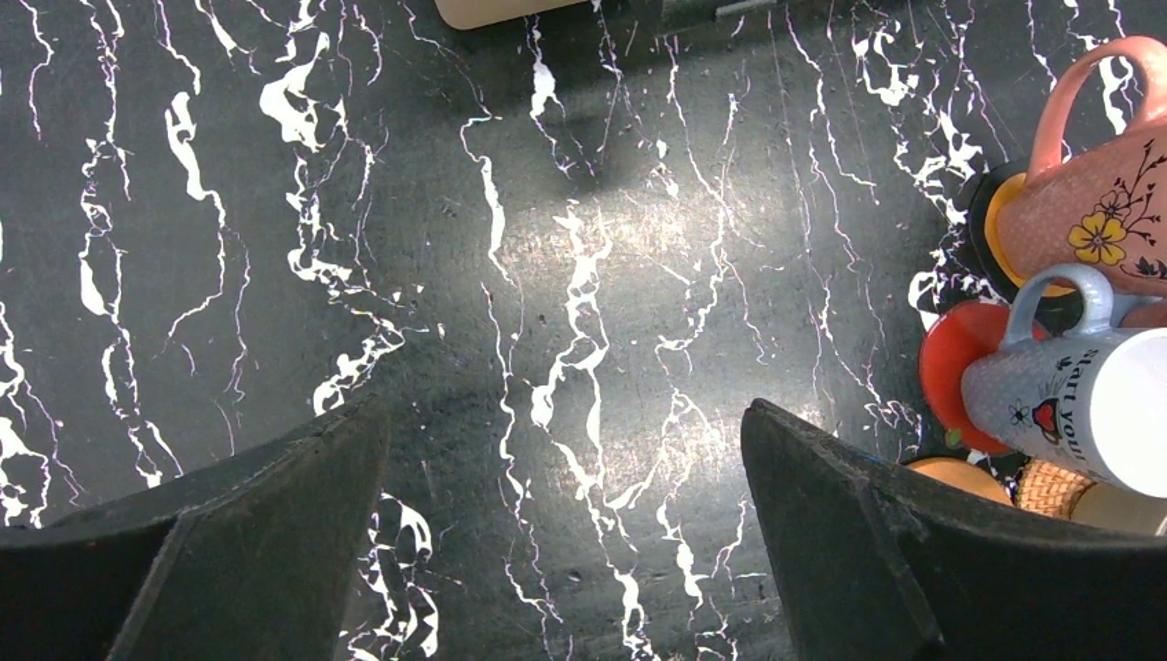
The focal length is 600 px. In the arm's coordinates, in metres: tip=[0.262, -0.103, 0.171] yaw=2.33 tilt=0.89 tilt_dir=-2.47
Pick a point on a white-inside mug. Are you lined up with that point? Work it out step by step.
White-inside mug: pixel (1063, 395)
Where the gripper would land if lowered straight down: (536, 373)
Gap right in the picture ≈ 0.218 m
Gap up in the picture ≈ -0.006 m
Picture right, in the arm's axes = (cos(yaw), sin(yaw)) = (cos(2.33), sin(2.33)) = (-0.688, 0.725)
Picture up, in the arm's axes = (-sin(yaw), cos(yaw)) = (-0.725, -0.688)
Move = gap right × picture right + gap up × picture up = 0.218 × (-0.688, 0.725) + (-0.006) × (-0.725, -0.688) = (-0.146, 0.162) m
Target = tip + move = (0.262, -0.103) + (-0.146, 0.162) = (0.116, 0.059) m
Distance to move = √((-0.146)² + 0.162²) = 0.218 m
Lined up (within 0.02 m)? 0.218 ≥ 0.02, so no
